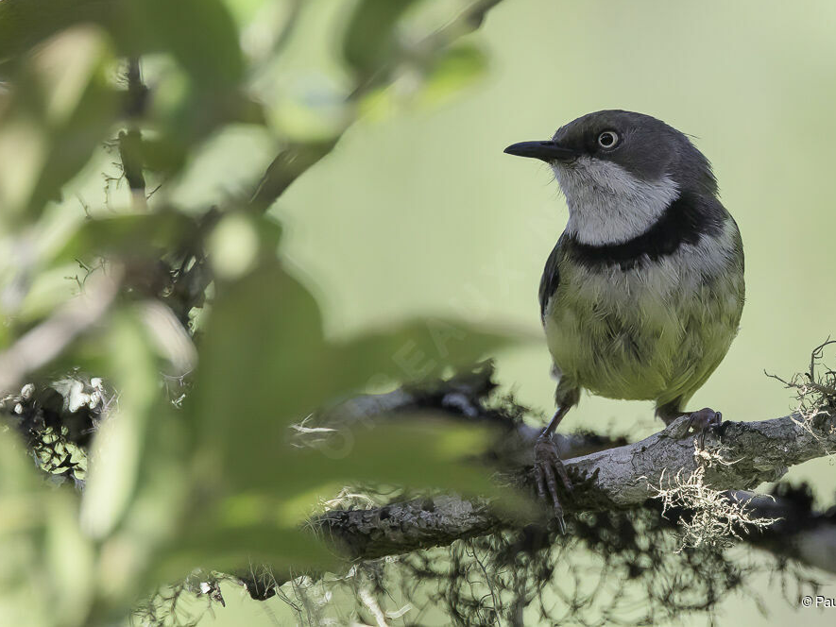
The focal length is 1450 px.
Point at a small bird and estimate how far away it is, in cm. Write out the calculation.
Position in the image: (636, 272)
Edge pixels: (560, 516), (636, 112)
Size in the image = sqrt((636 - 560)**2 + (516 - 112)**2) = 411 px
Physical size ~ 6.5 cm
Distance from the camera = focal length * physical size / size in the image = 1450 * 6.5 / 411 = 22.9 cm
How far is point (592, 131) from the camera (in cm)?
24.2
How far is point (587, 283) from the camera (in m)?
0.227
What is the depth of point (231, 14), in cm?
9.8
